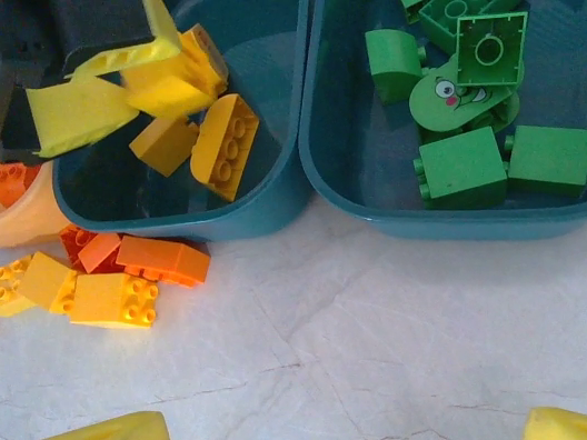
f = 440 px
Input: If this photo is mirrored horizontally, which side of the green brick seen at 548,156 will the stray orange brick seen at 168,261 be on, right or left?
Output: right
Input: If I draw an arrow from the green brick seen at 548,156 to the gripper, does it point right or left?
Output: left
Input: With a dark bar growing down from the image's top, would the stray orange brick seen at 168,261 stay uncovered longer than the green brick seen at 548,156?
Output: yes
